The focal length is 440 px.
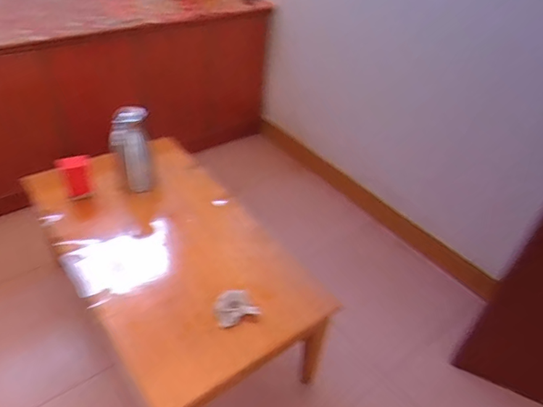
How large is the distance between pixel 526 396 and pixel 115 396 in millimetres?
1394

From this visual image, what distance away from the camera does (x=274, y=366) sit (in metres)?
1.538

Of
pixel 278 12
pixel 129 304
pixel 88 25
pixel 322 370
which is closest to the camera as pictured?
pixel 129 304

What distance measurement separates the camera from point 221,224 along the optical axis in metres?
1.559

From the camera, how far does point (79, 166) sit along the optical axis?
156.2cm

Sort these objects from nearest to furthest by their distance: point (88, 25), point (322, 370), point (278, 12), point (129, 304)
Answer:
point (129, 304)
point (322, 370)
point (88, 25)
point (278, 12)

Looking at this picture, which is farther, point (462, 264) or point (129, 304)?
point (462, 264)

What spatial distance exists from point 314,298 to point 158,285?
46.0 cm

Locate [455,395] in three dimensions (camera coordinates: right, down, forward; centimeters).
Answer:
(65.9, 68.7, 156.3)

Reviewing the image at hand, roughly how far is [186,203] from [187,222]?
0.072 metres

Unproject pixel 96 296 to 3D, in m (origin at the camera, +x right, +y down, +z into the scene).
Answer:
(-0.493, 0.264, 1.233)

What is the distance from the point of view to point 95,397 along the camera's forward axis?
1244 mm

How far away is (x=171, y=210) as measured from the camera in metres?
1.658

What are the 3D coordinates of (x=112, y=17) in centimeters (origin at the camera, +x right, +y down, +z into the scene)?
(-72.8, -85.2, 200.3)

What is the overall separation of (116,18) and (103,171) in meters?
0.846

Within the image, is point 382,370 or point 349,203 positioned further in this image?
point 349,203

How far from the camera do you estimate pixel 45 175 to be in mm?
1555

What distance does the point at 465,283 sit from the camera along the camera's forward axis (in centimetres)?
207.7

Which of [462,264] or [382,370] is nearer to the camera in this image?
[382,370]

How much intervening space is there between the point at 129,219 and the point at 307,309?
802 mm

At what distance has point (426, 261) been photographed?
7.338ft

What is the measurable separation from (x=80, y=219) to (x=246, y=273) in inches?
28.55

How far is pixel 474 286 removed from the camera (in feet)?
6.623
